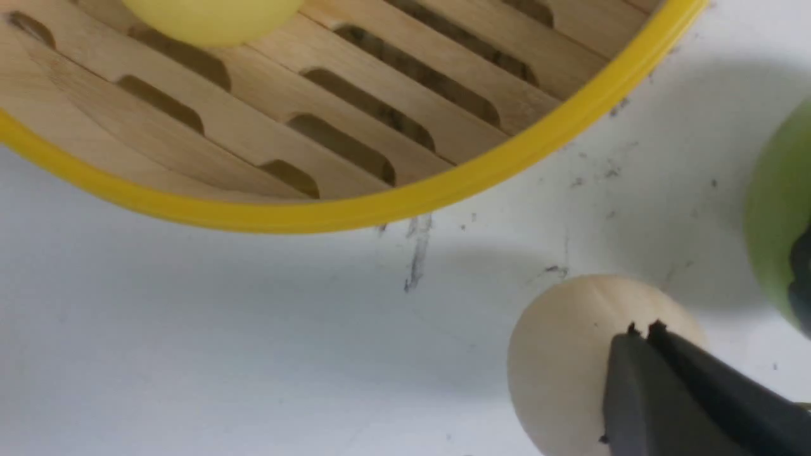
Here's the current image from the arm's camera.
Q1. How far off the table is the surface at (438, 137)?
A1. 2.6 cm.

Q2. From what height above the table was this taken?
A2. 18.3 cm.

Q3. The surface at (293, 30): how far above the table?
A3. 2.6 cm.

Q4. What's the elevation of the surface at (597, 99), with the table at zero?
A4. 6.5 cm.

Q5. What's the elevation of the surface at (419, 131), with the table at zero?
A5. 2.2 cm.

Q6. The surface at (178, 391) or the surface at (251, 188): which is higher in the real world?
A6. The surface at (251, 188).

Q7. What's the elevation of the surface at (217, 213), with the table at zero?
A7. 6.4 cm.

